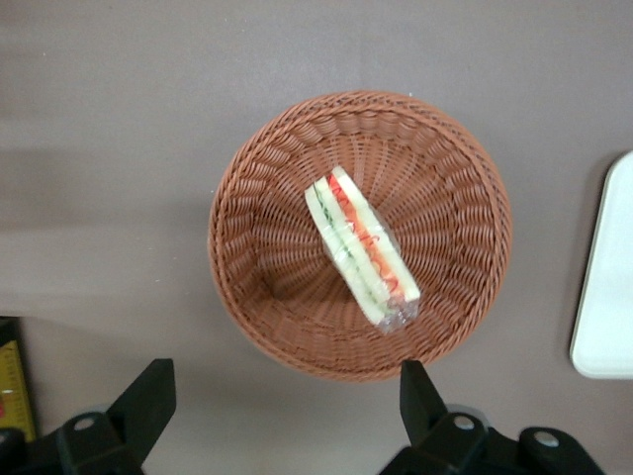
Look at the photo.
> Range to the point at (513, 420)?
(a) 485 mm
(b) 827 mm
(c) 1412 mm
a
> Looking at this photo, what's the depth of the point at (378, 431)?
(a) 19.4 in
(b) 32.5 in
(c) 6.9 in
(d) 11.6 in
a
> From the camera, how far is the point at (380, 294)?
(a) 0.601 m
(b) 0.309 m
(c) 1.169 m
b
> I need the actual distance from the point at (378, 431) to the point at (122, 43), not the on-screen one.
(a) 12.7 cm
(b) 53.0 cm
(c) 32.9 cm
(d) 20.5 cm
b
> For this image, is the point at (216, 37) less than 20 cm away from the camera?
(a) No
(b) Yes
a
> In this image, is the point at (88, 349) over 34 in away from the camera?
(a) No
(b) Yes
a
